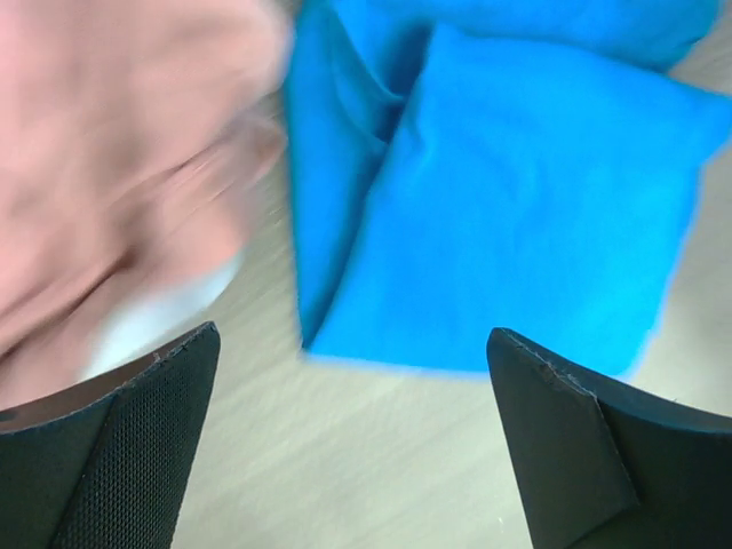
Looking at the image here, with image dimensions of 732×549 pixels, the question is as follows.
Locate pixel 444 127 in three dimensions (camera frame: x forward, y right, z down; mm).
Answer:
(230, 40, -77)

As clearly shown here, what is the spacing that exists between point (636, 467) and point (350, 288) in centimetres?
18.8

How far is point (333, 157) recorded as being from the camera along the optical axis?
0.762 ft

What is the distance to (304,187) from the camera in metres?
0.24

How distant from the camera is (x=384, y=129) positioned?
0.761 feet

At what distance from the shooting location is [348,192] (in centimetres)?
24.0

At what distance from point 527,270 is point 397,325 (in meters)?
0.08

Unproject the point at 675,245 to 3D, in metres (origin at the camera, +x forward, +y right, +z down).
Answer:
(0.254, 0.176, -0.018)

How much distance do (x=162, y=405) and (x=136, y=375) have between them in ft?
0.04

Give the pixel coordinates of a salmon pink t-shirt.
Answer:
[114, 149]

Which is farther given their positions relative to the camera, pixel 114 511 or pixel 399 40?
pixel 399 40

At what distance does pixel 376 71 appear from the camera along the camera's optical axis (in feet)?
0.74

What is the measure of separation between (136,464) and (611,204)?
0.25 metres

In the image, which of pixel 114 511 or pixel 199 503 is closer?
pixel 114 511

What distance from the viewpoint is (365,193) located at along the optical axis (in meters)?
0.24

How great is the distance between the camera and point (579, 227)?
251mm

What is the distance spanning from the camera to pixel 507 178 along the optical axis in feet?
0.78
